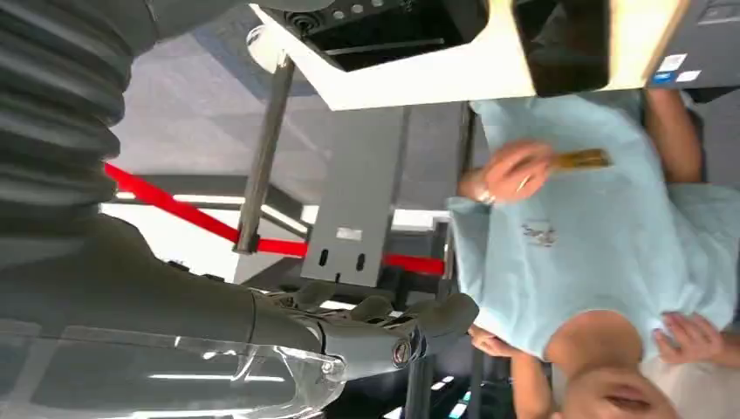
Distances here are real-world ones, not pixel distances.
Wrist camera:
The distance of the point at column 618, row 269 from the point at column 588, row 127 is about 23.3 centimetres.
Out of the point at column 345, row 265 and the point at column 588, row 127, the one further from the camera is the point at column 345, row 265.
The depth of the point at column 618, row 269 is 57.4 centimetres.
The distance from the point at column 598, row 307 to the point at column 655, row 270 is 10.3 centimetres.
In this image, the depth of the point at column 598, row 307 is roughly 56.6 centimetres.
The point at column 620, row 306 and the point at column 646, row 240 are 11.1 centimetres apart.
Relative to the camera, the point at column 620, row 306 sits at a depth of 56.0 centimetres.
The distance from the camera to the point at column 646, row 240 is 57.5 centimetres.
